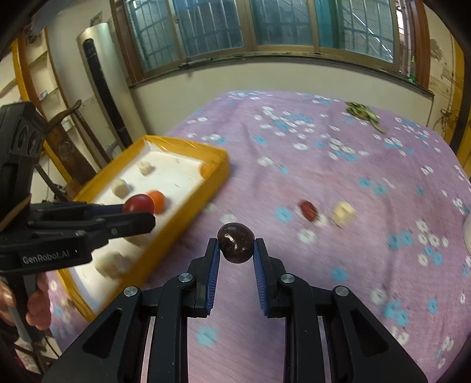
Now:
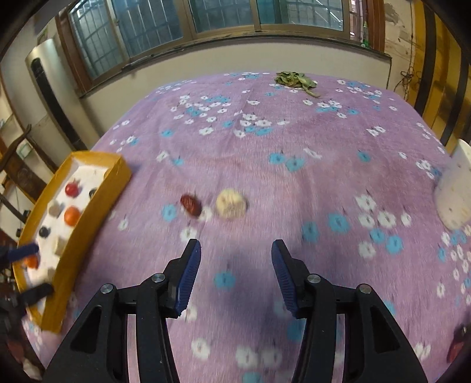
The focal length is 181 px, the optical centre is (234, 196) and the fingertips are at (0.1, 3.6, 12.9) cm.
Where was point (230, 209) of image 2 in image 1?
[345, 218]
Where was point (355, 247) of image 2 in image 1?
[416, 257]
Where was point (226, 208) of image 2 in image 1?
[345, 218]
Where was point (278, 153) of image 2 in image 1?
[365, 178]
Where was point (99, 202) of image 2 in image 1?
[202, 193]
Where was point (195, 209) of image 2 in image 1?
[314, 215]
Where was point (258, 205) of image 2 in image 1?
[358, 218]
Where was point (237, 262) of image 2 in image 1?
[347, 261]
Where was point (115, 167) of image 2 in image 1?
[222, 161]
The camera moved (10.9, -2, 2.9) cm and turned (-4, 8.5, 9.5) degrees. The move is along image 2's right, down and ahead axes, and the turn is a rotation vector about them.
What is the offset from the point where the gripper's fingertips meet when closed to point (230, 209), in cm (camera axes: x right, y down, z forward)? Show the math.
Match in image 1: (345, 218)
Lens distortion: too large to triangulate
Estimated depth ~ 17.6 cm
Right of the camera = (x - centre x) * depth / focal length = (230 - 234) * 17.6 / 181 = -0.4 cm
Down from the camera = (y - centre y) * depth / focal length = (209 - 196) * 17.6 / 181 = 1.3 cm
From the fingertips = (right, down, depth) - fingertips = (-0.4, 1.3, 17.6) - (0.1, 3.6, 12.9) = (-0.5, -2.3, 4.7) cm
If I closed now, would that point be between the fingertips? no
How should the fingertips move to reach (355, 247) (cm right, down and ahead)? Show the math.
Match in image 1: (416, 257)
Lens distortion: too large to triangulate
Estimated depth ~ 14.4 cm
Right of the camera ~ 11.9 cm
Down from the camera ~ 5.0 cm
From the fingertips = (right, down, depth) - fingertips = (11.9, 5.0, 14.4) - (0.1, 3.6, 12.9) = (11.8, 1.4, 1.5) cm
If I closed now, would that point be between the fingertips? no
